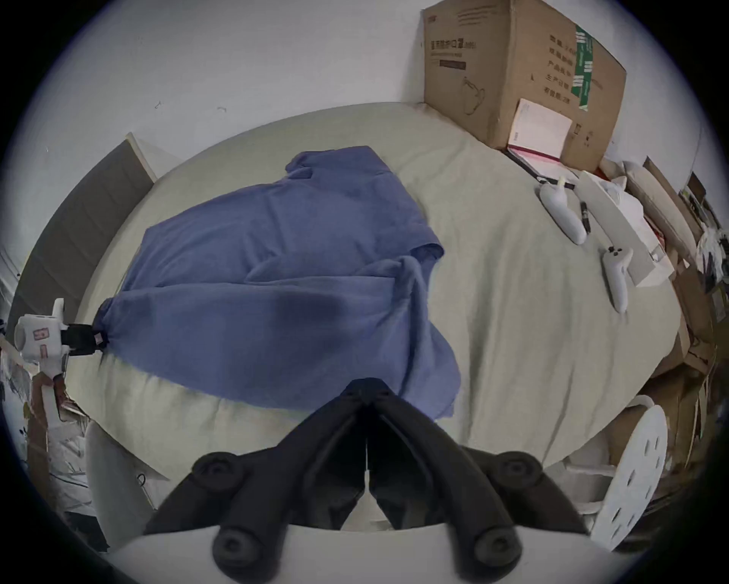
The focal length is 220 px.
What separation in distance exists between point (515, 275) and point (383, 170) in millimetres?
239

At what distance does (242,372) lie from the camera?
0.162 m

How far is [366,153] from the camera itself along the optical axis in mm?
331

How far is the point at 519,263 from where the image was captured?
221 mm

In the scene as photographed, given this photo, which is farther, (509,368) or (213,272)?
(213,272)

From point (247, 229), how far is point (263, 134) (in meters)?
0.621

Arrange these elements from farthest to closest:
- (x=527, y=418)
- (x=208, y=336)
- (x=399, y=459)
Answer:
(x=208, y=336), (x=527, y=418), (x=399, y=459)

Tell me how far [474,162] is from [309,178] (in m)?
0.326

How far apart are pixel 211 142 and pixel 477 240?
1.233m

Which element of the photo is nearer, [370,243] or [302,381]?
[302,381]

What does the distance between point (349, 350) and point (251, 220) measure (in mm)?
267

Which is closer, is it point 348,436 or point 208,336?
point 348,436

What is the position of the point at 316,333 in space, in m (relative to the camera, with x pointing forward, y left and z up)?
(0.171, 0.039, -0.033)

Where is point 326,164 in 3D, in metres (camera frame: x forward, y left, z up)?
(0.327, 0.065, 0.219)

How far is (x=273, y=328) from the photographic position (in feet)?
0.576

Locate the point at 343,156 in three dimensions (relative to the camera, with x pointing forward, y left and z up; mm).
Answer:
(331, 36, 239)

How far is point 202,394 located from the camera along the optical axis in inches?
6.67

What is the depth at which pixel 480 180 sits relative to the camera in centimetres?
31.5

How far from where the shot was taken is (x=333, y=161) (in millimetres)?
327

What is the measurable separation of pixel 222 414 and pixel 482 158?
1.983 feet

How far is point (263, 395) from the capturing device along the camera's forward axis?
0.518ft

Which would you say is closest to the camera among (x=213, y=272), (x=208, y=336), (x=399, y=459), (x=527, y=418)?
(x=399, y=459)

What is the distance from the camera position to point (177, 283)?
0.253 m
